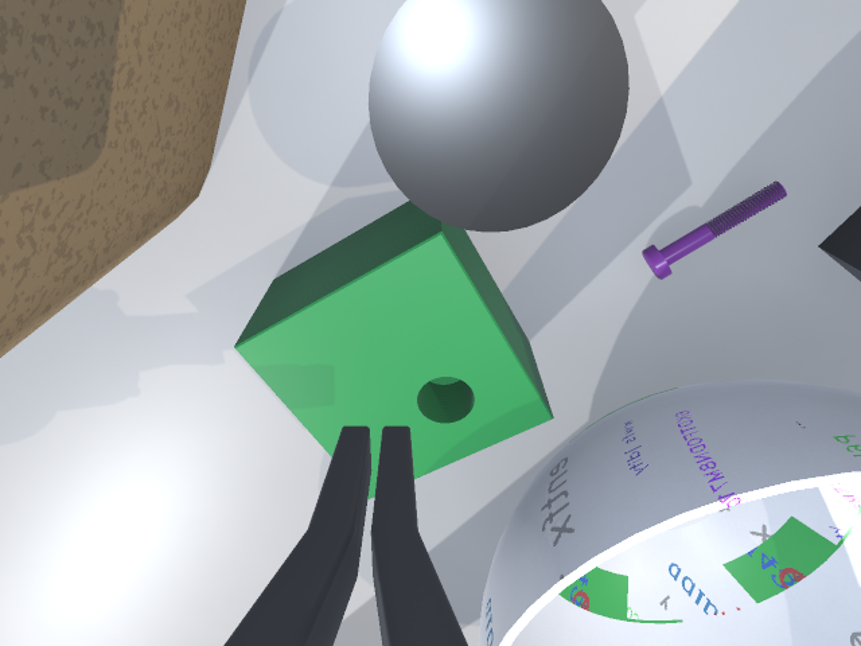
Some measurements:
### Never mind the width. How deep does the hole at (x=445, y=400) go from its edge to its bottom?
0.019 m

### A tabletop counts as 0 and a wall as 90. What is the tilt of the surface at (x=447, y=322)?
0 degrees

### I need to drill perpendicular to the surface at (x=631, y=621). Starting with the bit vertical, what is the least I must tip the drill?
52 degrees

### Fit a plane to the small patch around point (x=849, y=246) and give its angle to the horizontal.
90 degrees

